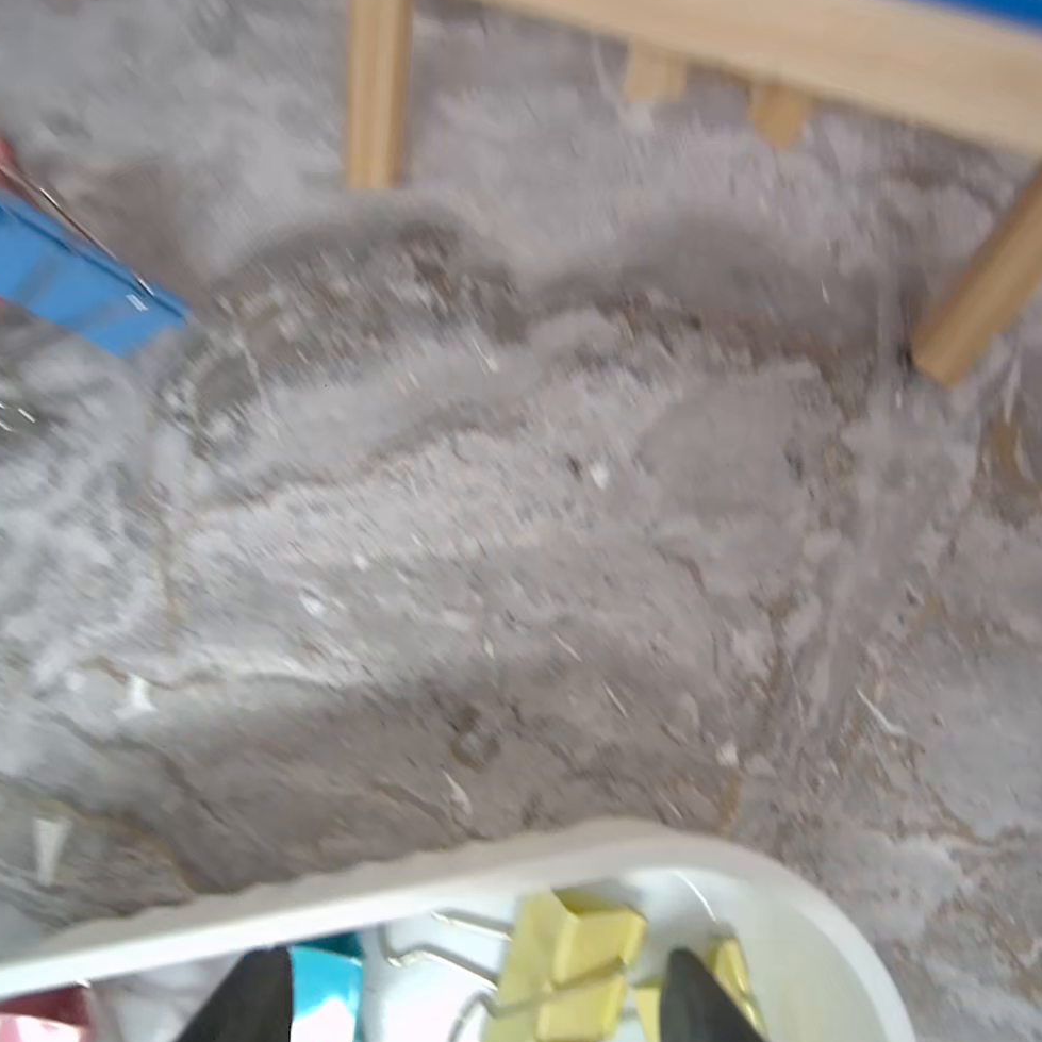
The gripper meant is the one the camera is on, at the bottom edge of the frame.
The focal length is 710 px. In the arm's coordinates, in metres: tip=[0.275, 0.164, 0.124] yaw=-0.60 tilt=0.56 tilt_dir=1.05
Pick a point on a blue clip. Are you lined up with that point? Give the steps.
Blue clip: pixel (15, 253)
Going straight down, the gripper lands at: (498, 802)
Offset right in the picture ~ -0.127 m
Offset up in the picture ~ 0.137 m
Picture right, in the arm's axes = (cos(yaw), sin(yaw)) = (cos(-0.60), sin(-0.60)) = (0.825, -0.565)
Picture up, in the arm's axes = (-sin(yaw), cos(yaw)) = (0.565, 0.825)
Move = offset right * picture right + offset up * picture up = -0.127 * (0.825, -0.565) + 0.137 * (0.565, 0.825) = (-0.027, 0.185) m
New position = tip + move = (0.275, 0.164) + (-0.027, 0.185) = (0.248, 0.349) m
Length of the move = sqrt((-0.027)**2 + 0.185**2) = 0.187 m
Lined up (within 0.02 m)? 0.187 >= 0.02, so no
